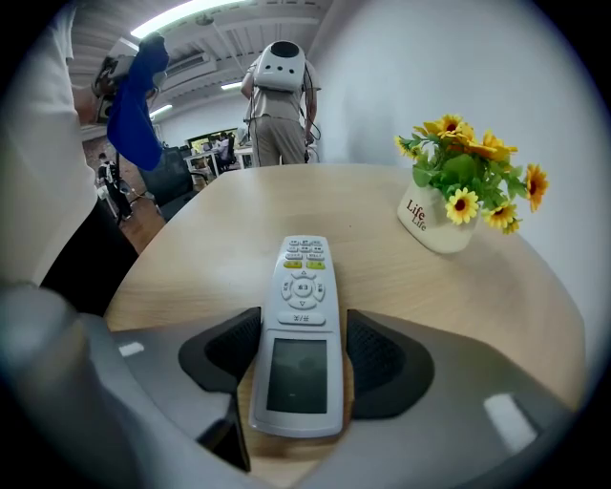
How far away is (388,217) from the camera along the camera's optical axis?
0.712 ft

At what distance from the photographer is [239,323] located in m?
0.068

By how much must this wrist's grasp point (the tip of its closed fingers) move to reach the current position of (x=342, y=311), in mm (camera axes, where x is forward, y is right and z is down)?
(5, 38, 7)

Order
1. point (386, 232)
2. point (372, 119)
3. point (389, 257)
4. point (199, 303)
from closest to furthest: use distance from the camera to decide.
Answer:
point (199, 303) → point (389, 257) → point (386, 232) → point (372, 119)

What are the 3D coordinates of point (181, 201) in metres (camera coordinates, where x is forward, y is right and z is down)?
(1.101, -1.182, -0.380)

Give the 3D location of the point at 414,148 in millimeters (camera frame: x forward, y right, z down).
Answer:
(144, 144, -122)

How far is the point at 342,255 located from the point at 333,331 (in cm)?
9.2

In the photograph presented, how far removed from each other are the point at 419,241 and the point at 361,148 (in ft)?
4.159

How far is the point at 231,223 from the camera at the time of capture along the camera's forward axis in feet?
0.688

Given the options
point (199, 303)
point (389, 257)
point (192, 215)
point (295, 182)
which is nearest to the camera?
point (199, 303)

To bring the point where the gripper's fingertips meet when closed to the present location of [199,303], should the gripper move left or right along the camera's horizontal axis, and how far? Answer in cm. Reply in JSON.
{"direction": "left", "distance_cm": 9.1}

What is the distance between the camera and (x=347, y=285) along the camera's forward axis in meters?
0.126

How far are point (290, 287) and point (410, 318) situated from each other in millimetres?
103

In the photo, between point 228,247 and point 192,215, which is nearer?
point 228,247

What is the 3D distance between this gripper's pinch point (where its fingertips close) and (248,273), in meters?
0.063

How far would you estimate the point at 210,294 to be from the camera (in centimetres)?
11.7

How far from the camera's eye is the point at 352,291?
120mm

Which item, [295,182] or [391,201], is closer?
[391,201]

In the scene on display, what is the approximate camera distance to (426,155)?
0.137m

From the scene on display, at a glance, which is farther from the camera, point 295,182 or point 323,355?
point 295,182

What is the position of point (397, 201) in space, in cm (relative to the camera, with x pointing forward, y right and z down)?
(26.9, 19.5, -8.4)

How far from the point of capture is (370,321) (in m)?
0.070

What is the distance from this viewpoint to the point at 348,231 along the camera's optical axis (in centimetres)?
18.9

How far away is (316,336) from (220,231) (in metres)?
0.193

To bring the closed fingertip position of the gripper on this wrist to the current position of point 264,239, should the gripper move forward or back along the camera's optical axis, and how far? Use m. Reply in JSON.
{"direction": "forward", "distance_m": 0.073}

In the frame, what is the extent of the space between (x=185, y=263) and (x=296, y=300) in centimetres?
15.3

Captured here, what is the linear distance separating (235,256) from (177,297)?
0.251ft
